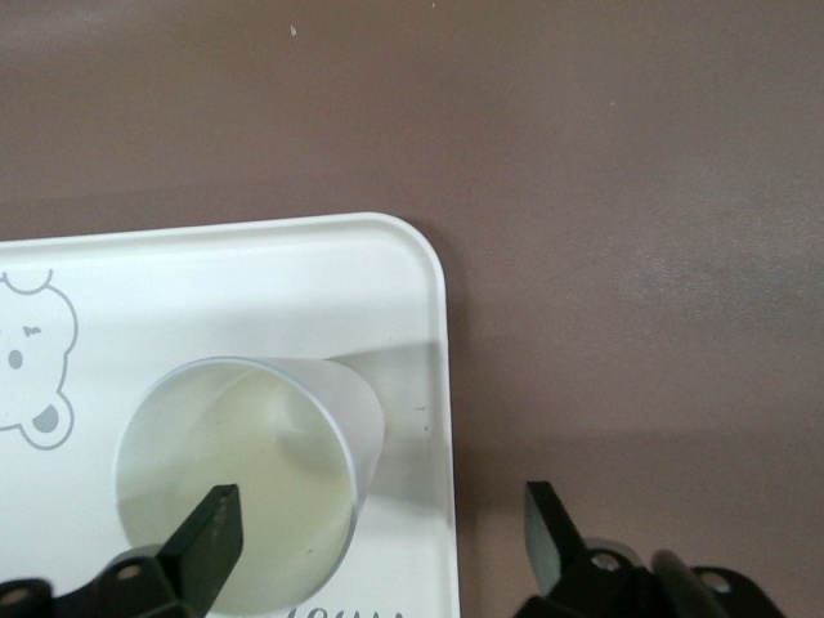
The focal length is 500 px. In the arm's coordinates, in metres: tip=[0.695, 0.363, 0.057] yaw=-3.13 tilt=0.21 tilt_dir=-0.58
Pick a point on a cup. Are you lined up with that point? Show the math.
Cup: at (285, 428)
Where the gripper would land: (382, 492)
Gap right in the image ~ -0.057 m
Gap up in the image ~ 0.009 m
Image right, in the arm's axes = (cos(yaw), sin(yaw)) = (cos(-3.13), sin(-3.13)) = (-1.000, -0.012)
Image up, in the arm's axes = (-sin(yaw), cos(yaw)) = (0.012, -1.000)
Move = gap right * image right + gap up * image up = -0.057 * (-1.000, -0.012) + 0.009 * (0.012, -1.000) = (0.057, -0.008) m
Target = tip + move = (0.695, 0.363) + (0.057, -0.008) = (0.752, 0.355) m
Length of the move = sqrt(0.057**2 + (-0.008)**2) = 0.058 m
Lined up (within 0.02 m)? 0.058 >= 0.02, so no
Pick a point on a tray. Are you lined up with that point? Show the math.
Tray: at (104, 312)
Where the gripper would land: (382, 492)
Gap right in the image ~ -0.152 m
Gap up in the image ~ 0.061 m
Image right, in the arm's axes = (cos(yaw), sin(yaw)) = (cos(-3.13), sin(-3.13)) = (-1.000, -0.012)
Image up, in the arm's axes = (-sin(yaw), cos(yaw)) = (0.012, -1.000)
Move = gap right * image right + gap up * image up = -0.152 * (-1.000, -0.012) + 0.061 * (0.012, -1.000) = (0.153, -0.059) m
Target = tip + move = (0.695, 0.363) + (0.153, -0.059) = (0.848, 0.304) m
Length of the move = sqrt(0.153**2 + (-0.059)**2) = 0.164 m
Lined up (within 0.02 m)? 0.164 >= 0.02, so no
